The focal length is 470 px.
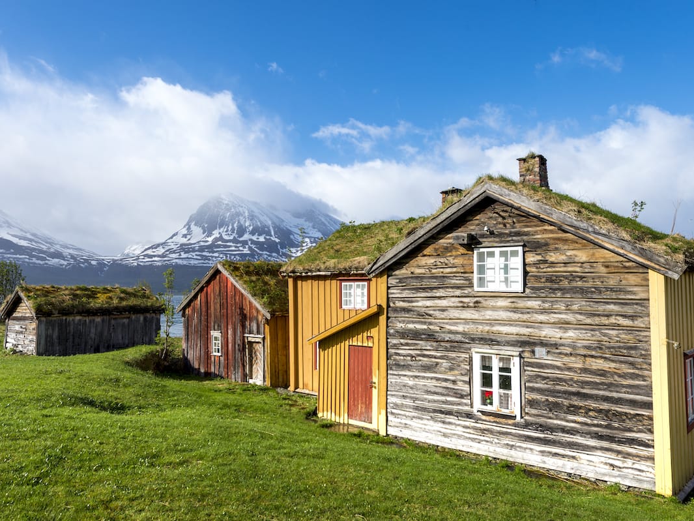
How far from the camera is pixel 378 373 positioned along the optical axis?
15597 millimetres

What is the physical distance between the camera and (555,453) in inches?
479

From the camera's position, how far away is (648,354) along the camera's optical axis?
11099 mm

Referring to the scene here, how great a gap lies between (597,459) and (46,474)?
1201cm

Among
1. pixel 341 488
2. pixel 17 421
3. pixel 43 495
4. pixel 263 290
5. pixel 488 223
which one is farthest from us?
pixel 263 290

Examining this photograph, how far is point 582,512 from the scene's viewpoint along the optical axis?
935 centimetres

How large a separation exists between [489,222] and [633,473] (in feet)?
23.3

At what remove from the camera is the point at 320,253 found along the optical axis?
2211 cm

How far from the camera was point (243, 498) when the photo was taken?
8.48m

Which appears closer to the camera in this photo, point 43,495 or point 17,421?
point 43,495

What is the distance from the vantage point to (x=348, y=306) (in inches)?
800

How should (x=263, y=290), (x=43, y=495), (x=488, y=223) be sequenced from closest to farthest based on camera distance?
(x=43, y=495), (x=488, y=223), (x=263, y=290)

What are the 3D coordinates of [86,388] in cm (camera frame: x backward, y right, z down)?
(-1614, -886, 436)

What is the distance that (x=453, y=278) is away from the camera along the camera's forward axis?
14.1 meters

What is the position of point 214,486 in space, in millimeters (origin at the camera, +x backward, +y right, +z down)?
(-8806, -2473, 4210)

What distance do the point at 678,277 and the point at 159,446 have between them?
12180 millimetres

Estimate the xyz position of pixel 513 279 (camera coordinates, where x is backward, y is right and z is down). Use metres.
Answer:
(-13.08, 4.61, 0.52)

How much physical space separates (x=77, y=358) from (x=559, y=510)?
2392 centimetres

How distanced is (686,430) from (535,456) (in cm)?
363

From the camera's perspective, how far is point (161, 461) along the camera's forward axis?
976 cm

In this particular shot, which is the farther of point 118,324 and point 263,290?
point 118,324

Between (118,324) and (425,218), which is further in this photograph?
(118,324)

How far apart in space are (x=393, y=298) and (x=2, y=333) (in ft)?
115
